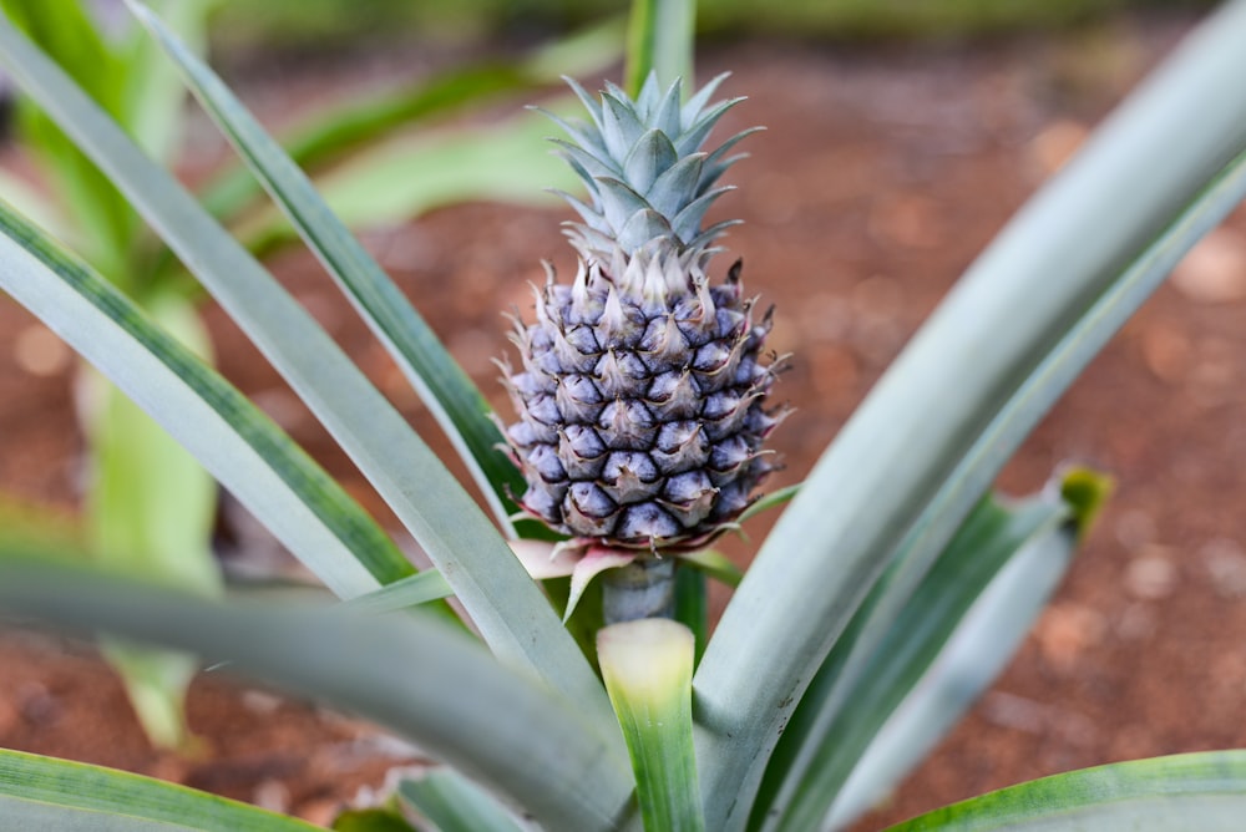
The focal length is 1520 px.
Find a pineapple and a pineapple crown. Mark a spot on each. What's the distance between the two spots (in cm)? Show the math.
Pineapple: at (642, 340), depth: about 50.9 cm
Pineapple crown: at (646, 170), depth: about 52.0 cm
Gap across the image: about 5.9 cm
Depth gap = 52.0 - 50.9 = 1.1 cm
Distance = sqrt(gap across the image^2 + depth gap^2) = sqrt(5.9^2 + 1.1^2) = 6.0 cm
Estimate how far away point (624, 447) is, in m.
0.52
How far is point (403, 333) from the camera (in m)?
0.53
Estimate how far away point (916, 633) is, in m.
0.58
